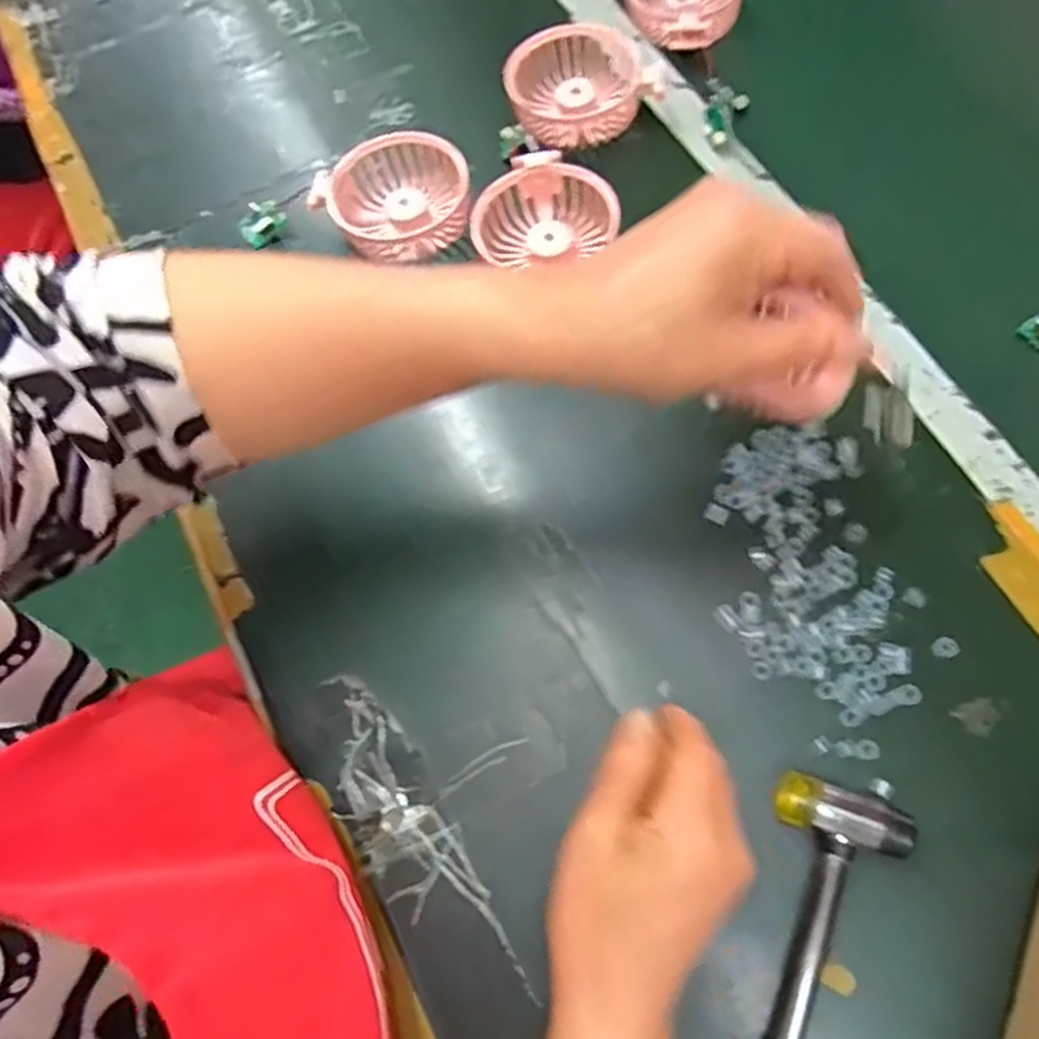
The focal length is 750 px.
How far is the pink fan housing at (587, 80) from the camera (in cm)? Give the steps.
Endpoints: (503, 87), (653, 87)
True size ≈ 10.7 cm
Apparent size = 653 − 503 = 150 px
Distance = focal length × true size / apparent size = 750 × 10.7 / 150 = 53.5 cm
